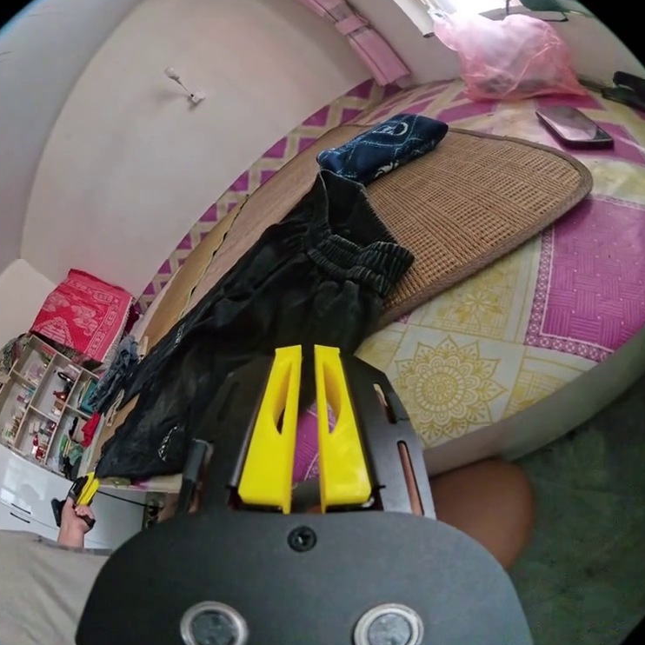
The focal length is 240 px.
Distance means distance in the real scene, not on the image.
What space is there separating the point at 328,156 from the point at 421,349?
74.5 centimetres

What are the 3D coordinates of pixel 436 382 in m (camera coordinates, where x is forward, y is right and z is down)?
(0.257, 0.130, 0.065)

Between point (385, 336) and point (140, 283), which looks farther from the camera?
point (140, 283)

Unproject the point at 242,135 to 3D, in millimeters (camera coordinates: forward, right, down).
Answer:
(2285, -873, -2158)

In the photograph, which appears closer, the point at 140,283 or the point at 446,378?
the point at 446,378

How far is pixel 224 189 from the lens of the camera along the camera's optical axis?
2705 mm

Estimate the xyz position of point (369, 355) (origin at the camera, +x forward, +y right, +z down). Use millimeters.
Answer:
(331, 64, 45)

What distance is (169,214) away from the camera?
275.8 centimetres

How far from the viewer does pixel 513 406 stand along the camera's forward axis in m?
0.193

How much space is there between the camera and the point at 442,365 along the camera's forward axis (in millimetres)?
264

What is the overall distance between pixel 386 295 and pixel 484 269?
144mm

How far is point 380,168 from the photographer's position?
64.1 centimetres

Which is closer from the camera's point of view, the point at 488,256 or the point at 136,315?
the point at 488,256

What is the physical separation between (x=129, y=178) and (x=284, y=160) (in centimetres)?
201.5

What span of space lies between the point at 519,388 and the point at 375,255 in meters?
0.247

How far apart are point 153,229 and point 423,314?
12.396 ft

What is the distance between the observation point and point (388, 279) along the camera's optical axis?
0.338 m

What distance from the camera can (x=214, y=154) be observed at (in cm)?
237.6

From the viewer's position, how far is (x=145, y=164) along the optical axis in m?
2.229

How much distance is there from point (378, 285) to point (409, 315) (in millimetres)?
59

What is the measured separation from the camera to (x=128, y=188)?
7.734 feet
